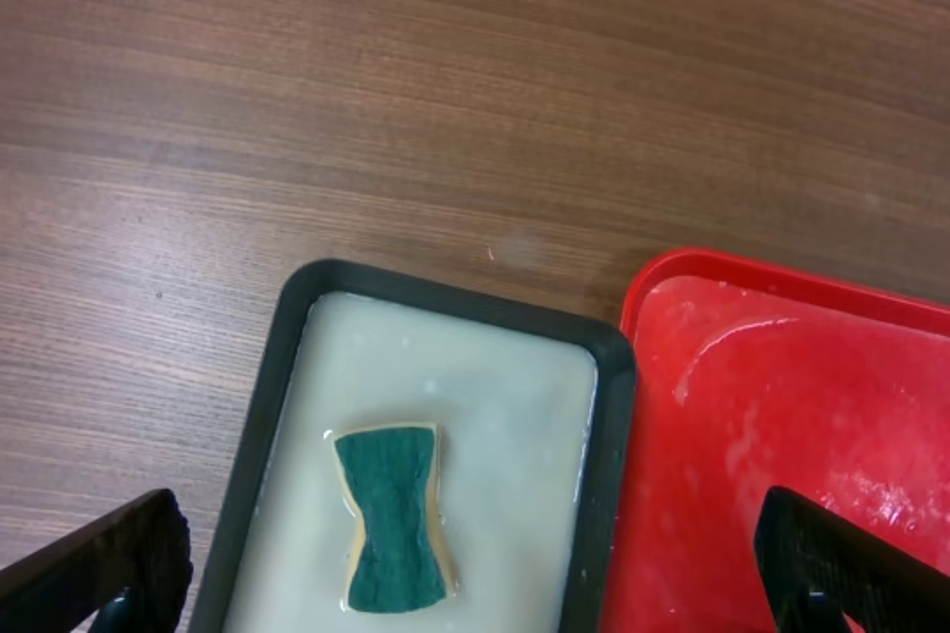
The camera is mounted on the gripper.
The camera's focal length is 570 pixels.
Does the red tray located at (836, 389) lie left or right of the jaws? right
how far to strafe and how far to raise or lower to aim at the sponge 3.5 cm to the left, then 16.2 cm down
Forward distance along the tool axis, fingertips to the red tray? 22.3 cm
